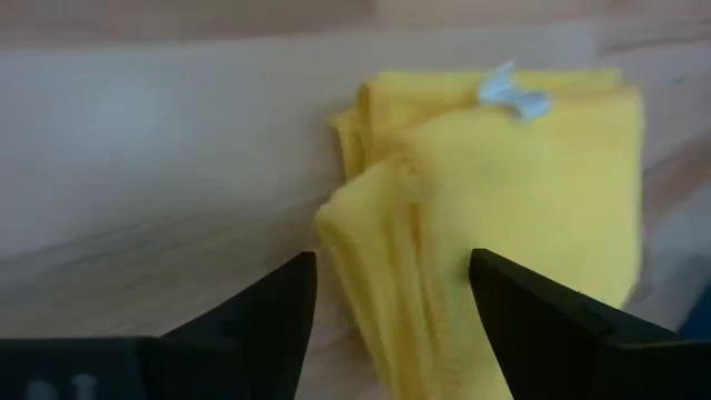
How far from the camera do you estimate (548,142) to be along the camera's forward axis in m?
0.126

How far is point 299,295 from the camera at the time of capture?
0.085m

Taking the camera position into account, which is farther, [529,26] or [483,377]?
[529,26]

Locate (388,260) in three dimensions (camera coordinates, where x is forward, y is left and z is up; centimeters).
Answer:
(10.0, -0.8, -1.6)

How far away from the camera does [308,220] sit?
114mm

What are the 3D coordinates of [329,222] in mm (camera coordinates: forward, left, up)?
(94, 8, -5)

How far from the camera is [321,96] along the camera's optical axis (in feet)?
0.382

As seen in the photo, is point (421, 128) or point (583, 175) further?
point (583, 175)

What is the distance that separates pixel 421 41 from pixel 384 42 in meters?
0.018

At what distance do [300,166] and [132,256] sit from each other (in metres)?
0.051

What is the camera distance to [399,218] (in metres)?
0.100

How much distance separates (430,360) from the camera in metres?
0.105

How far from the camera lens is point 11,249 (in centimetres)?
7.8

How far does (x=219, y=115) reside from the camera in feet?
0.329

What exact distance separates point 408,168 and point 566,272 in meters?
0.079

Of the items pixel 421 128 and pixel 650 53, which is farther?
pixel 650 53

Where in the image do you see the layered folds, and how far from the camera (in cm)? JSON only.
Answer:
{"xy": [378, 267], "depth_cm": 9.8}

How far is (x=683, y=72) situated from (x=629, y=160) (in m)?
0.202
